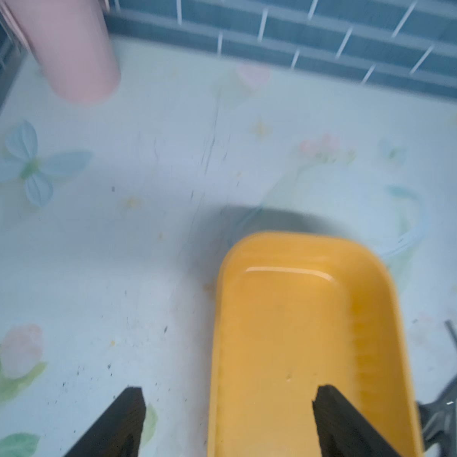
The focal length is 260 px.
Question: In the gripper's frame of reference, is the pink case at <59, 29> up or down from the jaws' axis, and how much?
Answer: Up: 15.6 cm.

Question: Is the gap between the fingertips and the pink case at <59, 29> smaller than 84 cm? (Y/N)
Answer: Y.

